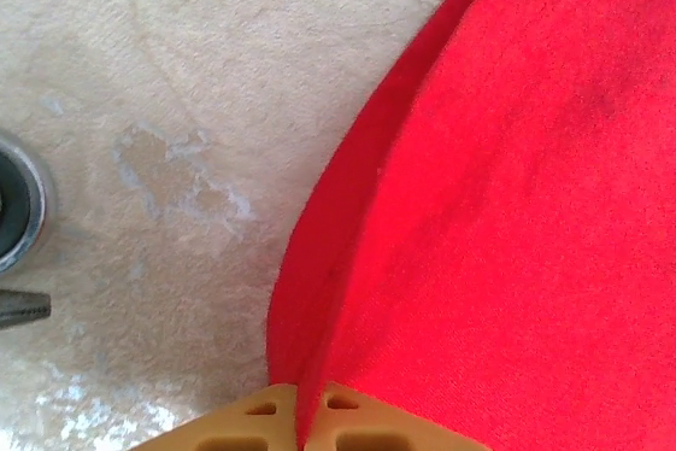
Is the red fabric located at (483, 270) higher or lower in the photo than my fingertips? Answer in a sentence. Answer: The red fabric located at (483, 270) is higher in the photo.
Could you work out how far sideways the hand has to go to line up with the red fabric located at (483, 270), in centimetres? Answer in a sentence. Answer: The lateral shift required before the jaws line up with the red fabric located at (483, 270) is 4.6 centimetres to the right.
